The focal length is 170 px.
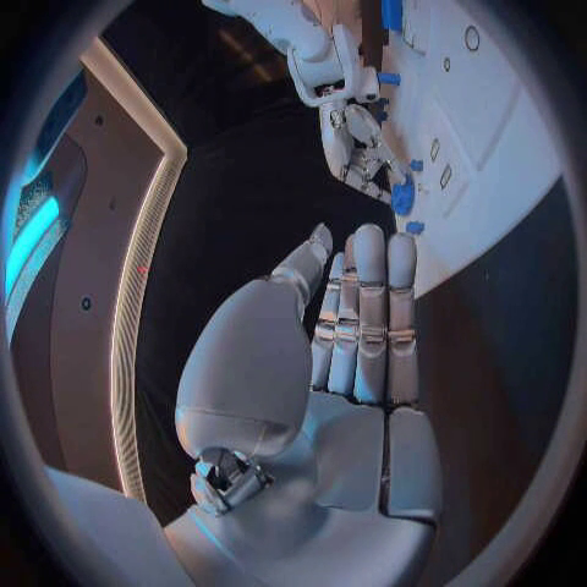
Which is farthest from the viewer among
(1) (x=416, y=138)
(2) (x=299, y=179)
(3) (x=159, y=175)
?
(3) (x=159, y=175)

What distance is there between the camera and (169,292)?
911mm

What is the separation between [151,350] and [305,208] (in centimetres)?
129.9

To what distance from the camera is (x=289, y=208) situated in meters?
0.70

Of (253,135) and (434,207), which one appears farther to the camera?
(253,135)

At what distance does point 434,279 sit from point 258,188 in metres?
0.79

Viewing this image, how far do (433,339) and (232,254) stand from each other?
0.78 m

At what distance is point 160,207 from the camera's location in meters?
1.06

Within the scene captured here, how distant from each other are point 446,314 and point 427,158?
0.587ft

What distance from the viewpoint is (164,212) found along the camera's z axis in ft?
3.55

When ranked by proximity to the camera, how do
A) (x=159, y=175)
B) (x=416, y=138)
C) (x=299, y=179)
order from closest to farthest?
(x=416, y=138) < (x=299, y=179) < (x=159, y=175)

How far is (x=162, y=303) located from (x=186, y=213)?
1.711 feet

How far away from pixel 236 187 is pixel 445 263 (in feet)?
3.05

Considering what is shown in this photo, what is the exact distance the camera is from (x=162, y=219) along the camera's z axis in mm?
1078

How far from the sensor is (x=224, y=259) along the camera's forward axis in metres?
0.77

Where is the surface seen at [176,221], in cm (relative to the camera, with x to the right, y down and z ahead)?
(-85.8, -41.9, 97.7)

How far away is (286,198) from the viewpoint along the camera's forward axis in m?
0.70

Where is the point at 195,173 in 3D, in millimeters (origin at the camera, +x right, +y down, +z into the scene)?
(-753, -724, 984)

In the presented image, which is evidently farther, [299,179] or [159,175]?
[159,175]

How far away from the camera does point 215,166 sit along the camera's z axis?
90.0 centimetres

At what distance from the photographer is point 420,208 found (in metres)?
0.21

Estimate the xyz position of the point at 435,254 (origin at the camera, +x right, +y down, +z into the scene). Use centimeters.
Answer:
(20.3, -4.7, 19.2)

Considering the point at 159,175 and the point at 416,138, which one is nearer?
the point at 416,138
